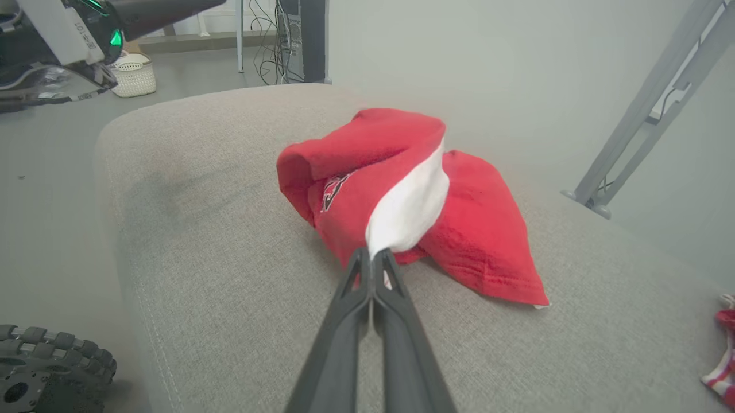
what depth is the white basket at (x=133, y=75) at
Use a full sentence.

From the lens, the white basket at (x=133, y=75) is about 1364 millimetres away.

Tell me how far into the scene the spot at (x=583, y=170) sits, measured from the camera. Use a full sentence.

Seen from the camera, the spot at (x=583, y=170) lies at a depth of 606 millimetres.

Does the spot at (x=584, y=397) lie farther from the camera than the spot at (x=260, y=15)?

no

Camera-wise, the spot at (x=207, y=269) or the spot at (x=56, y=124), which is closer? Use a full sentence.

Of the spot at (x=56, y=124) and the spot at (x=207, y=269), the one nearer the lens is the spot at (x=207, y=269).

Please compute the straight-line distance between the white basket at (x=133, y=75) and the spot at (x=583, y=170). Use a full sentence.

From the white basket at (x=133, y=75) to the spot at (x=583, y=170) it is 1915 millimetres.

Estimate depth: the spot at (x=135, y=279). Use a full sentence.

Measured from the camera, the spot at (x=135, y=279) is 240 millimetres away.

How far is the spot at (x=482, y=213) from where the picture was taken? Use a full sentence.

The depth of the spot at (x=482, y=213) is 223 millimetres.

